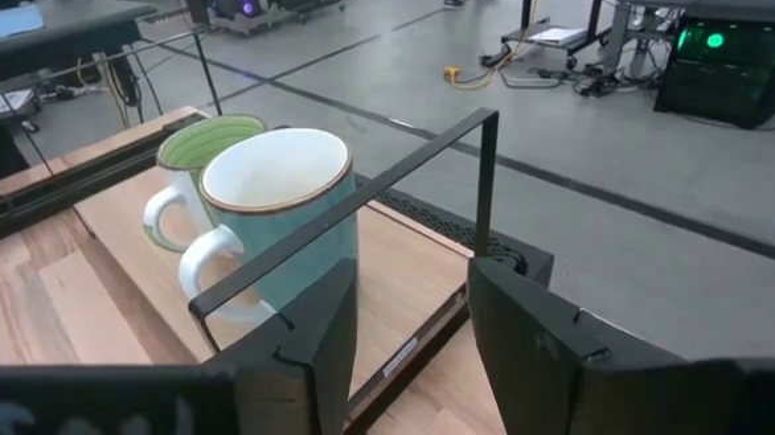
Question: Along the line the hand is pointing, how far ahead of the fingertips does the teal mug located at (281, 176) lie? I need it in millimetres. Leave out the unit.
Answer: 169

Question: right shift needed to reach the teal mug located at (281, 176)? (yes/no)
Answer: no

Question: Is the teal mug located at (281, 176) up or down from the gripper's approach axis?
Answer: down

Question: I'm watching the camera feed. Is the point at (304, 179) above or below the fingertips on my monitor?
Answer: above

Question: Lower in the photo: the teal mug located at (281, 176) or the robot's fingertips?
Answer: the robot's fingertips

